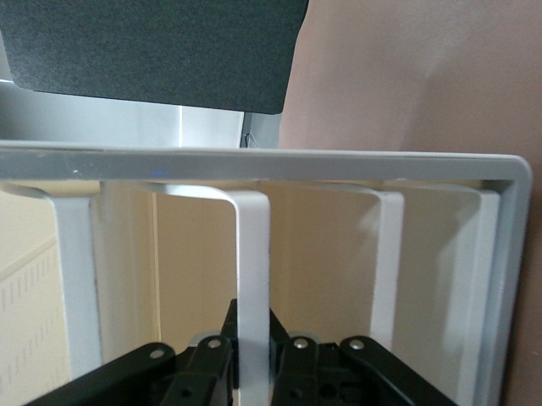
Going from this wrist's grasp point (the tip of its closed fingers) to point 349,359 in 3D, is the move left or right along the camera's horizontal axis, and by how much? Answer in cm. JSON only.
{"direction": "right", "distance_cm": 3.5}

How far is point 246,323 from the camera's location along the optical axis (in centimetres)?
12.5

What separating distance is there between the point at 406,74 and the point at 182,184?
0.241m

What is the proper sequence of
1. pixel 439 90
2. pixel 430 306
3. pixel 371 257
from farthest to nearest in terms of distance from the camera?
1. pixel 439 90
2. pixel 430 306
3. pixel 371 257

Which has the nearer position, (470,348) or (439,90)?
(470,348)

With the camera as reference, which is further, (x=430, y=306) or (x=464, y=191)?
(x=430, y=306)

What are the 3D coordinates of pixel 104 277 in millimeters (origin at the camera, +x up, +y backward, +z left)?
(-29, -131, 68)

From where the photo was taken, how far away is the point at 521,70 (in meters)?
0.191

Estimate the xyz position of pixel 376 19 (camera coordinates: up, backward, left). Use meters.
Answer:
(0.189, -0.329, -0.104)

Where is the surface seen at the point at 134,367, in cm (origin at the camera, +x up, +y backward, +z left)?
(-5.0, -10.2, 4.4)

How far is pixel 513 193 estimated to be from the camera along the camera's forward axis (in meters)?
0.172

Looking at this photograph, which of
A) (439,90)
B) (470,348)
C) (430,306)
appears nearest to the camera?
(470,348)

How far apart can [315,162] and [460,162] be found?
76mm

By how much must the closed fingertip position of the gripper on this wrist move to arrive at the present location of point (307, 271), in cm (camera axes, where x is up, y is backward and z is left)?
(1.9, -5.3, -3.3)

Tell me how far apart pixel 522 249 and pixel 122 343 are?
0.725ft

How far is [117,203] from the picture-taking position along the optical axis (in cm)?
14.9

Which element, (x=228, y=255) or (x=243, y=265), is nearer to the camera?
(x=243, y=265)

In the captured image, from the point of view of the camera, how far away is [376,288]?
0.521 feet

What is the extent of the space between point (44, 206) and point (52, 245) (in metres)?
0.034

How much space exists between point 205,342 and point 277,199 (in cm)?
11.8

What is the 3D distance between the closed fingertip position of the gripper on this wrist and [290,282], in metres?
0.073

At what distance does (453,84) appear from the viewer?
0.236m

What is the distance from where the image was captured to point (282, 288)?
239mm

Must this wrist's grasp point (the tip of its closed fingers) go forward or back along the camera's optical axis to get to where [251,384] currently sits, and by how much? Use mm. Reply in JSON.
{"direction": "back", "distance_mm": 38}

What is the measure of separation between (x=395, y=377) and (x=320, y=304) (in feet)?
0.387

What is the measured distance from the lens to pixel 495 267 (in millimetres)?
182

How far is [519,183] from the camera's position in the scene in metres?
0.171
